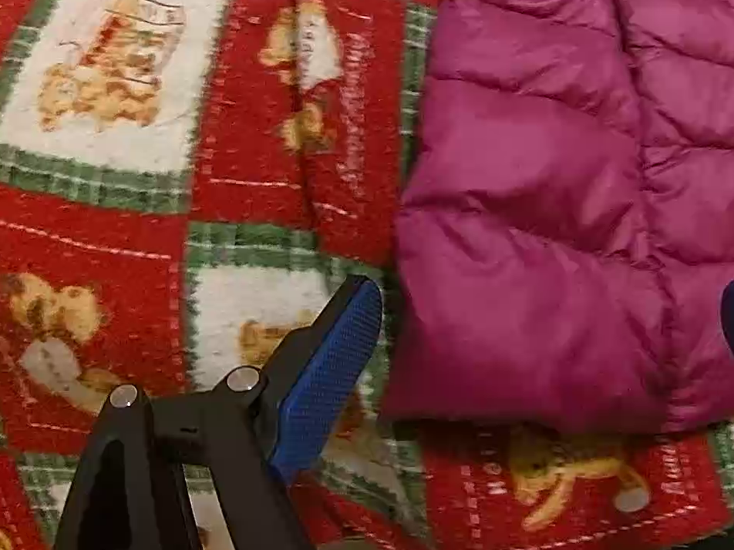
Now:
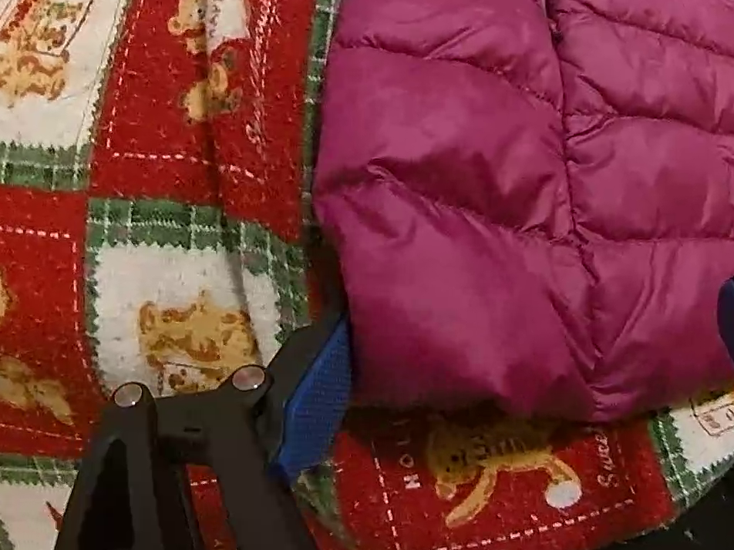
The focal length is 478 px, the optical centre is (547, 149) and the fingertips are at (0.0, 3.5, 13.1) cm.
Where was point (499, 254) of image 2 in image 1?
[582, 279]
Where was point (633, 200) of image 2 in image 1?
[705, 227]
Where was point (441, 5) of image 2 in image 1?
[526, 41]
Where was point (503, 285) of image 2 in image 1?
[583, 307]
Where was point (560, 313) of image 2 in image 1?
[637, 333]
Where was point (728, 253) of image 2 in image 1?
out of view
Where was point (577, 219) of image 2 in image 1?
[655, 244]
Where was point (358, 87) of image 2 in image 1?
[451, 121]
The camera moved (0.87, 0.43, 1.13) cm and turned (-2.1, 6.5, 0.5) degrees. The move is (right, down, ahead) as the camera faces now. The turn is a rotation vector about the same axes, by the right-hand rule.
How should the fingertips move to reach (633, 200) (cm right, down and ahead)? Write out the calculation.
In image 1: (705, 227)
Lens distortion: too large to triangulate
Depth by eye ≈ 14.7 cm
Right of the camera = (x - centre x) × depth / focal length = (633 - 547) × 14.7 / 478 = 2.6 cm
Down from the camera = (y - centre y) × depth / focal length = (200 - 149) × 14.7 / 478 = 1.6 cm
From the fingertips = (right, down, depth) - fingertips = (2.6, 1.6, 14.7) - (0.0, 3.5, 13.1) = (2.6, -1.9, 1.6) cm
Would closing now pinch that exact spot? no
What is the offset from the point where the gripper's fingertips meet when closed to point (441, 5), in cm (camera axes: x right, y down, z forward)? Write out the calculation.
In image 1: (526, 41)
Lens distortion: too large to triangulate
Depth by eye ≈ 14.9 cm
Right of the camera ≈ -3.5 cm
Down from the camera ≈ -4.7 cm
From the fingertips = (right, down, depth) - fingertips = (-3.5, -4.7, 14.9) - (0.0, 3.5, 13.1) = (-3.5, -8.2, 1.8) cm
Would closing now pinch that exact spot? no
